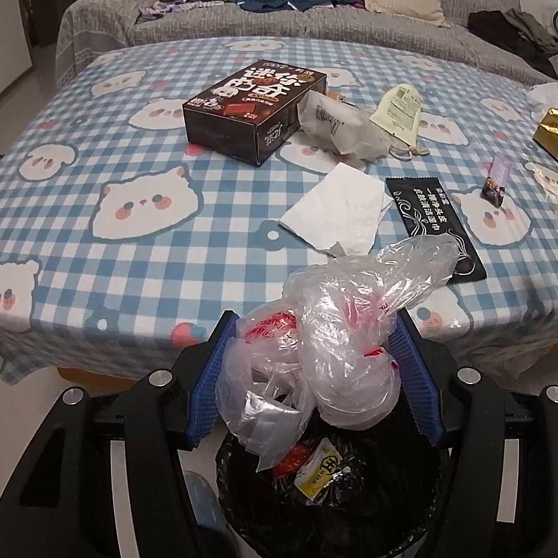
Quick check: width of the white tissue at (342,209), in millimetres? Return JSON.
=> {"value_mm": 67}
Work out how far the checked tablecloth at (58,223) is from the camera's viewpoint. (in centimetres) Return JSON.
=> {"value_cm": 22.4}
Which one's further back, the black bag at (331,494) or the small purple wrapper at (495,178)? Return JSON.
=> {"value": "black bag"}
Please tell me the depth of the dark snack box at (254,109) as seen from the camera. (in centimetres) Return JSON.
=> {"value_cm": 26.8}
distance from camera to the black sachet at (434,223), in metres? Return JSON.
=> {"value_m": 0.268}
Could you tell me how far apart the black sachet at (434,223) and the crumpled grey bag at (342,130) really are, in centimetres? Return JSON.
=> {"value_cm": 12.0}
